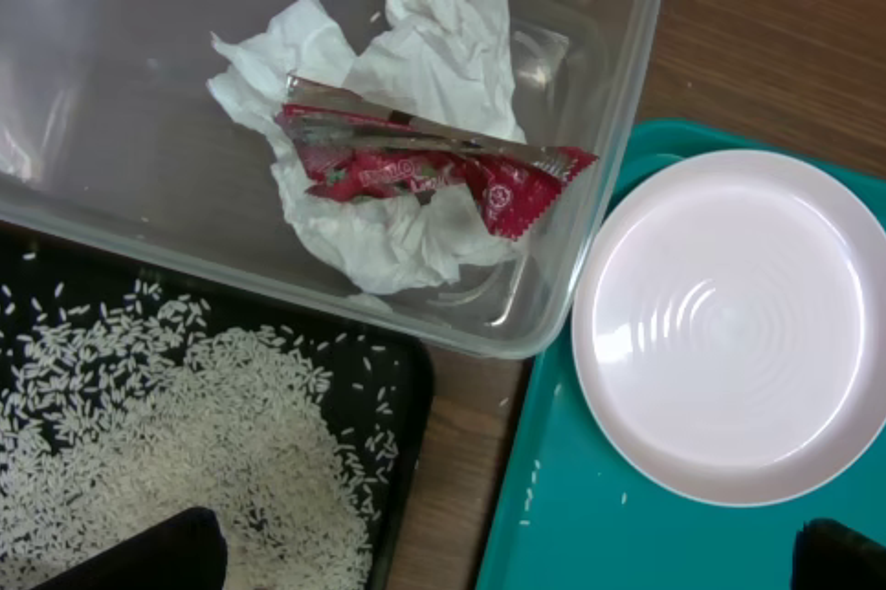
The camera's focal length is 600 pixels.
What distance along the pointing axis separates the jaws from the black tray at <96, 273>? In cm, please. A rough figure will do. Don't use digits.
twenty-one centimetres
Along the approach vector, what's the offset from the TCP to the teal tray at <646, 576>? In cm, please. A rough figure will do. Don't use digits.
sixteen centimetres
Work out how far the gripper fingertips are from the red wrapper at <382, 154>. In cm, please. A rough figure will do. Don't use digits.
twenty centimetres
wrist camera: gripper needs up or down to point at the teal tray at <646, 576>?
down
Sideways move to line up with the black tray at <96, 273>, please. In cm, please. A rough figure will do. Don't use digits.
twenty-one centimetres to the left
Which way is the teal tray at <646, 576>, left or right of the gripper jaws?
right
